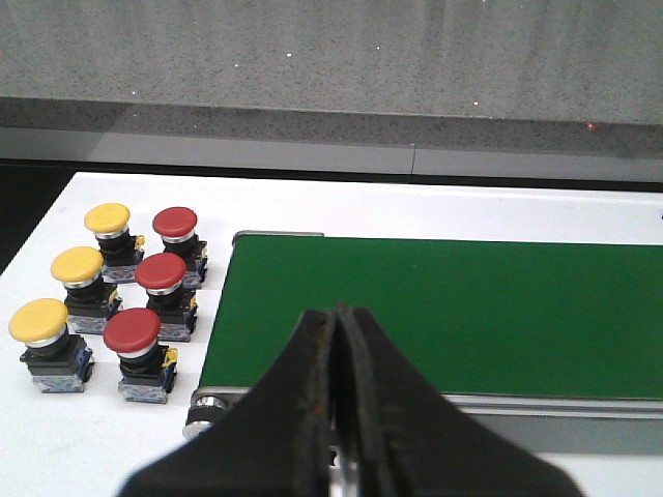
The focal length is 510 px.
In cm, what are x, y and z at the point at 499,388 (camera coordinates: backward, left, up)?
(-33.0, -10.8, -10.5)

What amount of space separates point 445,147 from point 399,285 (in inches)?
9.72

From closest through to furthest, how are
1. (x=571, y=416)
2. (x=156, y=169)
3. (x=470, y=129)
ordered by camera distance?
(x=571, y=416)
(x=470, y=129)
(x=156, y=169)

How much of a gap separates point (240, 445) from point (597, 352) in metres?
0.35

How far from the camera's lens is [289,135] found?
0.59 m

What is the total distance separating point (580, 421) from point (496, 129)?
330 millimetres

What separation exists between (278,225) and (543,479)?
0.51 metres

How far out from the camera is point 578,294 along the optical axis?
39.4cm

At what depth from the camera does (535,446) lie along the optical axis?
0.36 meters

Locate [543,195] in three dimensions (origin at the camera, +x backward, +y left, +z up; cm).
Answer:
(-61.1, -25.2, 3.6)

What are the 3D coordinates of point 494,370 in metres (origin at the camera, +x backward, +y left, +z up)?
(-0.341, -0.108, -0.096)

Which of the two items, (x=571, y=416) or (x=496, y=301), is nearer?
(x=571, y=416)

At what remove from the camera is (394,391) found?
7.9 centimetres

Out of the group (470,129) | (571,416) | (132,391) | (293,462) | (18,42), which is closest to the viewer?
(293,462)

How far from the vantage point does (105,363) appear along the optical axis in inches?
16.62

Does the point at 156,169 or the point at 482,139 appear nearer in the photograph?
the point at 482,139

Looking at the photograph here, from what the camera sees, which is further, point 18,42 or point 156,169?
point 18,42

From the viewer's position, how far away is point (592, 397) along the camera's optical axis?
0.33 metres

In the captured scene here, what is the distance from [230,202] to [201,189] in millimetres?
45

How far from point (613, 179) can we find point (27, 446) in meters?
0.65

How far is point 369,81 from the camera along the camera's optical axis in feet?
2.04

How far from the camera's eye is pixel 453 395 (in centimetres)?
32.6

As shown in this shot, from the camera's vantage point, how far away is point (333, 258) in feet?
1.38
